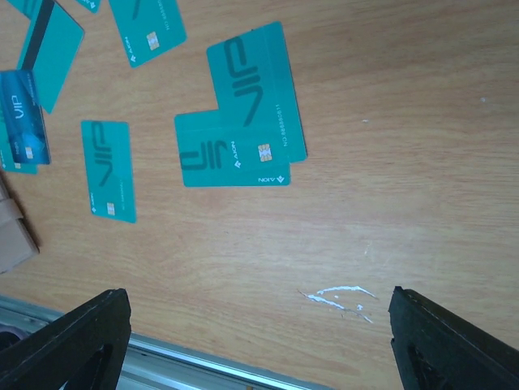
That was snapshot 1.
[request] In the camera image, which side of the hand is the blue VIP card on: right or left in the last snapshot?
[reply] left
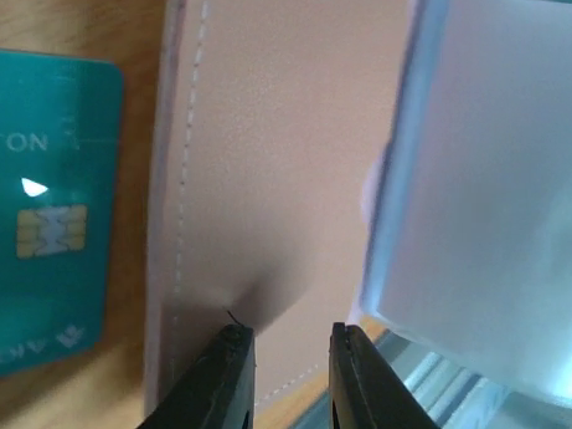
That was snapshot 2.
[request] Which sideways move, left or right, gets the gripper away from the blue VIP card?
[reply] right
